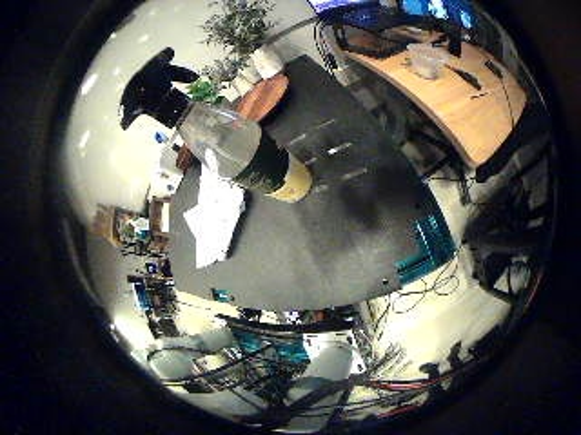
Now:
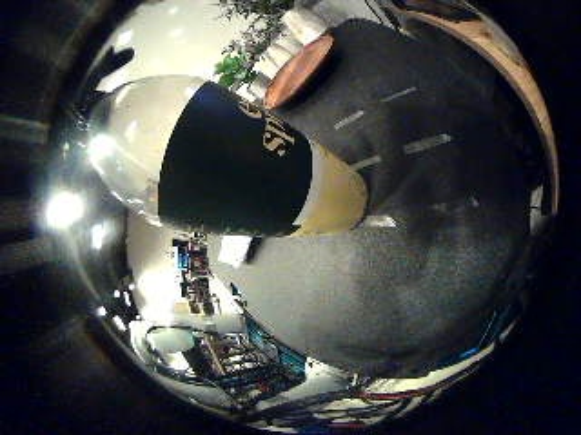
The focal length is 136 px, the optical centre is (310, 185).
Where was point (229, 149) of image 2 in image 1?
[272, 146]
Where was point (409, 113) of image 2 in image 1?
[331, 134]
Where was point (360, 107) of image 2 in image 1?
[303, 131]
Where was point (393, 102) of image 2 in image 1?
[322, 128]
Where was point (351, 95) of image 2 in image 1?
[299, 124]
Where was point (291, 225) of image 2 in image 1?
[283, 179]
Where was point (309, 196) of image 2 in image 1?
[289, 167]
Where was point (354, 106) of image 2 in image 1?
[301, 131]
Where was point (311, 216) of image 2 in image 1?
[289, 176]
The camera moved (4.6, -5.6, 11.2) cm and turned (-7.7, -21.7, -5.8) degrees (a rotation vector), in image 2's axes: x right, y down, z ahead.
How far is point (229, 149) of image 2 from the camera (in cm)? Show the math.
In image 1: (272, 146)
Lens distortion: too large to triangulate
Estimated depth ≈ 4.1 cm
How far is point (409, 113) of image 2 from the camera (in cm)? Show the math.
In image 1: (331, 134)
Lens distortion: too large to triangulate
Estimated depth ≈ 12.2 cm
